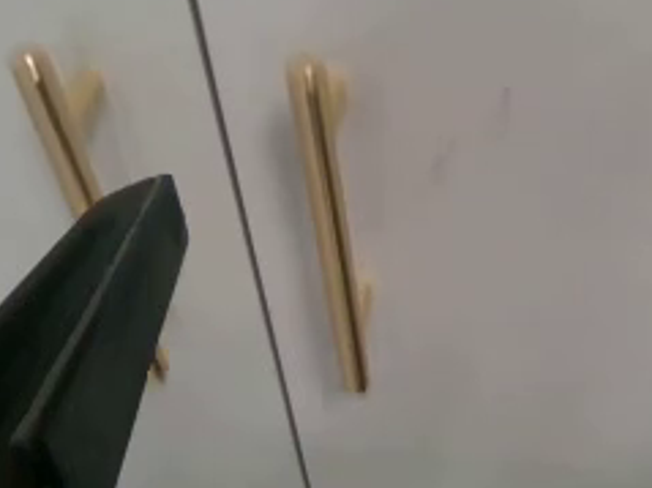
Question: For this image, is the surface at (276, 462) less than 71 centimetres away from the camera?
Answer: Yes.

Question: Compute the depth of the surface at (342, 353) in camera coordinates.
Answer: Approx. 35 centimetres.

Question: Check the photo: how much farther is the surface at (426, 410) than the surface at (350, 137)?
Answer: Approx. 12 centimetres.

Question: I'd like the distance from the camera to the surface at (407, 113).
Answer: Approx. 29 centimetres.

